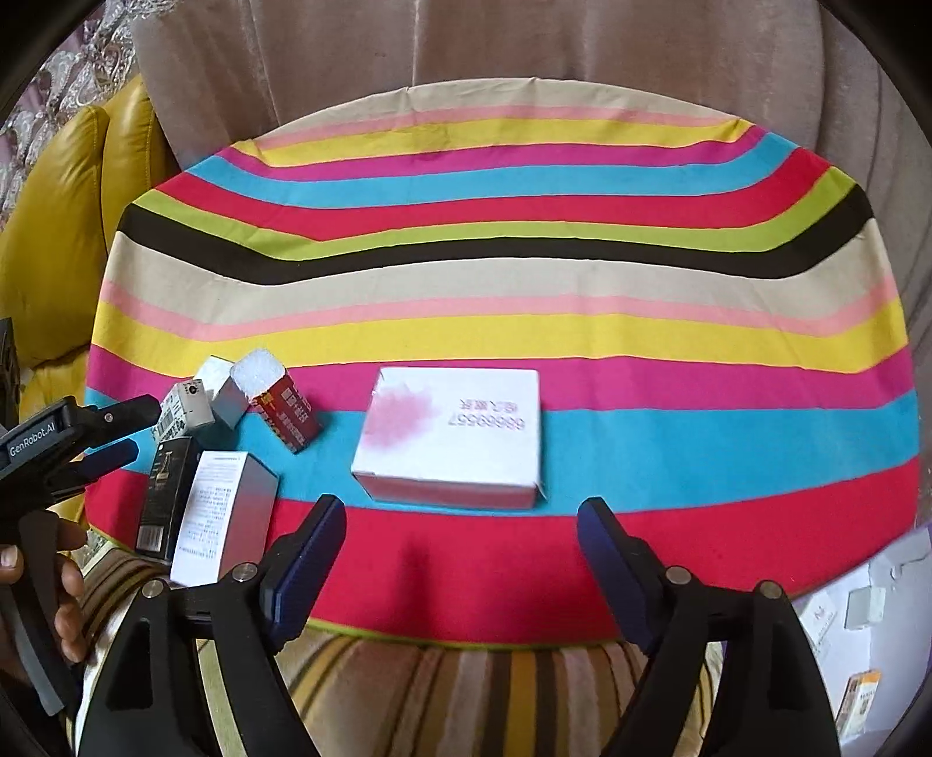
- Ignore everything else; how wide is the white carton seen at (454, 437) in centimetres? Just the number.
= 8.5
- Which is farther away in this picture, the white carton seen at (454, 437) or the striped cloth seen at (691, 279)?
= striped cloth
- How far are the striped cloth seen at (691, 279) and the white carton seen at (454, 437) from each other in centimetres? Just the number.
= 27.6
